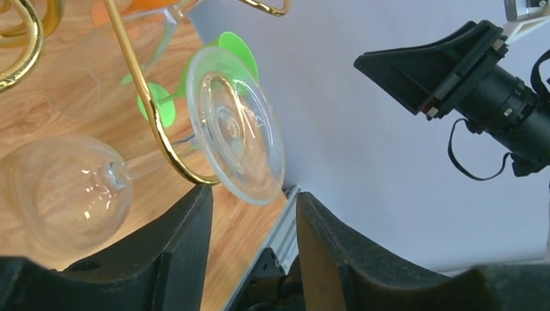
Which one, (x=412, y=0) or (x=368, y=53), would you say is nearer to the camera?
(x=368, y=53)

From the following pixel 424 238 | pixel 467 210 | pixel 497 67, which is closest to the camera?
pixel 497 67

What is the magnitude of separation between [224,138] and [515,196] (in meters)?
0.753

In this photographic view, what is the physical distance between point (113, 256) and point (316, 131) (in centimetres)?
75.5

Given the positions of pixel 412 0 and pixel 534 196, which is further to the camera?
pixel 534 196

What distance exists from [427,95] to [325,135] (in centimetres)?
44.2

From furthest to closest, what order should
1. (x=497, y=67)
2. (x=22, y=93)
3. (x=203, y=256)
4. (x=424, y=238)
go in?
1. (x=424, y=238)
2. (x=22, y=93)
3. (x=497, y=67)
4. (x=203, y=256)

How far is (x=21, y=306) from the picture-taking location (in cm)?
3.4

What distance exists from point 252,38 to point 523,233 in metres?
0.651

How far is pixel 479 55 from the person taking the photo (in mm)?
345

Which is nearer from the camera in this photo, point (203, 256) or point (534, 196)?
point (203, 256)

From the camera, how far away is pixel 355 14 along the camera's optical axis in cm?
69.0

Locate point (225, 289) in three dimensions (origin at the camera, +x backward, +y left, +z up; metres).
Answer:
(-0.596, 0.078, -0.207)

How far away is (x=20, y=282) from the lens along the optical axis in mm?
34

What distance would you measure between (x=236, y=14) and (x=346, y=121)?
1.016 ft

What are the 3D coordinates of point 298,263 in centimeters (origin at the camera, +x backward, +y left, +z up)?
(-59.1, -3.4, -16.3)

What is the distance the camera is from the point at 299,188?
2.959ft

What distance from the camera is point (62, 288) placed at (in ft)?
0.135

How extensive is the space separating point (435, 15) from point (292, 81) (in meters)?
0.284

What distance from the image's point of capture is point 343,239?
0.095 metres

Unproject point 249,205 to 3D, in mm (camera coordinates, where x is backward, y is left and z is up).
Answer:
(-713, 49, -92)

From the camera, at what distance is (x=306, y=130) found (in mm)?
829

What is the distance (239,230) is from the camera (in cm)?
66.8
